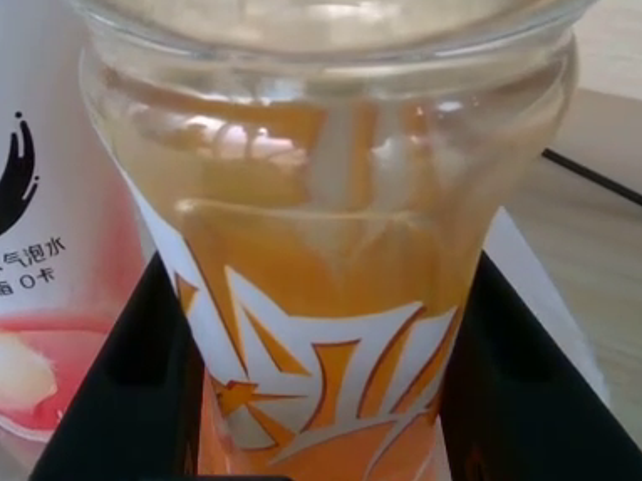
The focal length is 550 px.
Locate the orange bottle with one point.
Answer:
(324, 289)

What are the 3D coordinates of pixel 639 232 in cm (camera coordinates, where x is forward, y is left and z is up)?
(26.0, -14.1, 0.4)

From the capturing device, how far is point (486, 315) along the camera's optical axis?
94 mm

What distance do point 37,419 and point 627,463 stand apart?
0.415ft

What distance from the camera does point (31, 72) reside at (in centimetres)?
8.7

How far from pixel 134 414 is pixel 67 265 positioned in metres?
0.05

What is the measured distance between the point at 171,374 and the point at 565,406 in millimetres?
54

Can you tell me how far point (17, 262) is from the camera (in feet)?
0.34

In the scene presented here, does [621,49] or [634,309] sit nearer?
[634,309]

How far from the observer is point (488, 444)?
0.08 meters

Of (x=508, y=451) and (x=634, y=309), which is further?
(x=634, y=309)

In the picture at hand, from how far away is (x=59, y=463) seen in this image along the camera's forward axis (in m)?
0.07

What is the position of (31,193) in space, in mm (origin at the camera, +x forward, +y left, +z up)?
(96, 52, 8)

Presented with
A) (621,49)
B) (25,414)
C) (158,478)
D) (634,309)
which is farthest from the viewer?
(621,49)

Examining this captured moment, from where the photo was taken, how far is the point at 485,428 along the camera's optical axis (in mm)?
80

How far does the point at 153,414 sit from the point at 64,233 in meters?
0.05

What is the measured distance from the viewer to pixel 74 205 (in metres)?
0.11

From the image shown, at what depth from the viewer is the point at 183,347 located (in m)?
0.09
